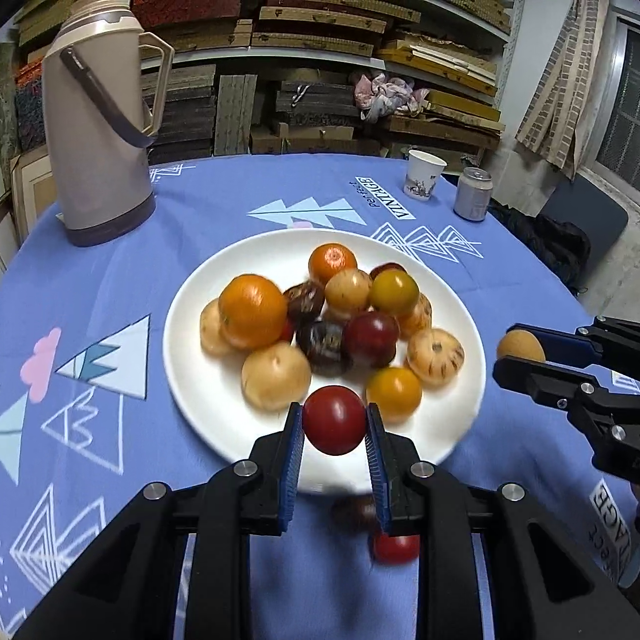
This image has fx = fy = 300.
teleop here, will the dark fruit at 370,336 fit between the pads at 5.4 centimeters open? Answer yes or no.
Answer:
yes
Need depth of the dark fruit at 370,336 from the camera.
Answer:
19.9 centimeters
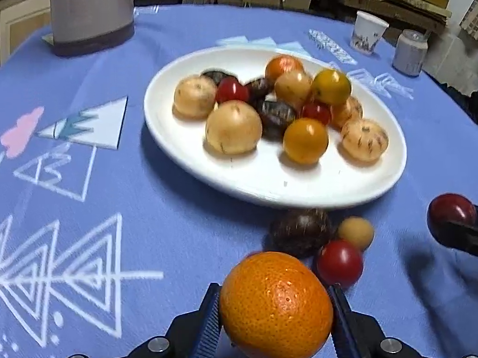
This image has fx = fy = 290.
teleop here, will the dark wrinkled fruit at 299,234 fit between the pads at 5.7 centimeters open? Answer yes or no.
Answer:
yes
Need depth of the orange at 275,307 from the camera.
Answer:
9.4 centimeters
